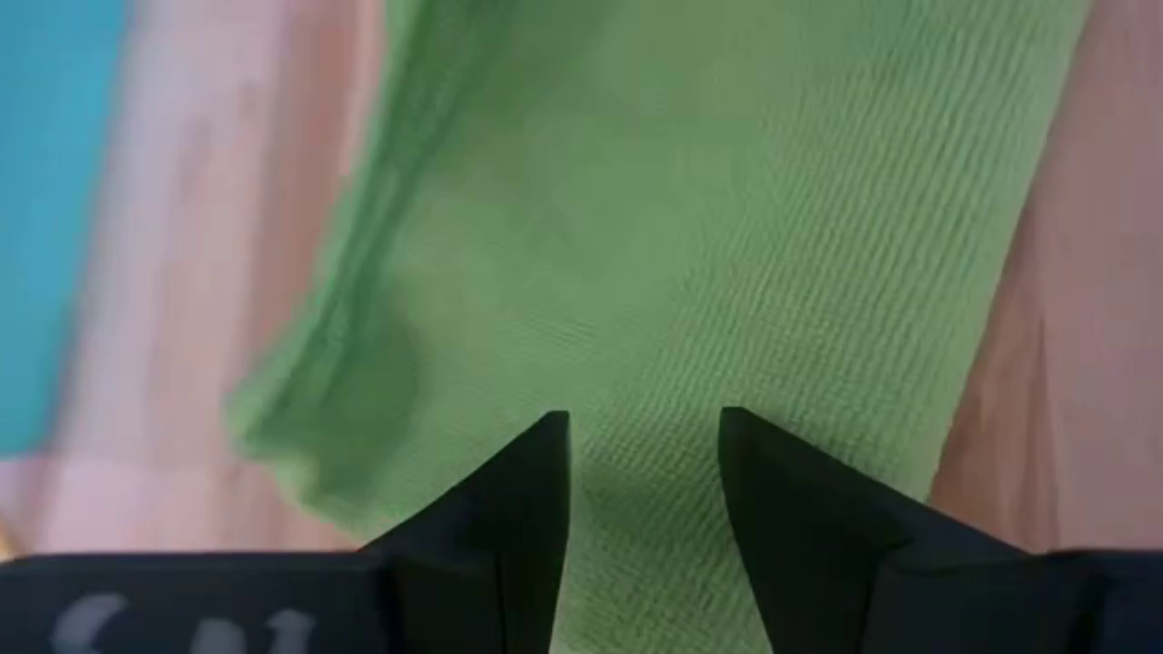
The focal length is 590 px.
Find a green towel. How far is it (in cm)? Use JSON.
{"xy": [680, 209], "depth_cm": 12.9}
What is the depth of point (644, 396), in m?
0.124
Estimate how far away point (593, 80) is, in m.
0.139
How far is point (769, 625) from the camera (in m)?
0.084
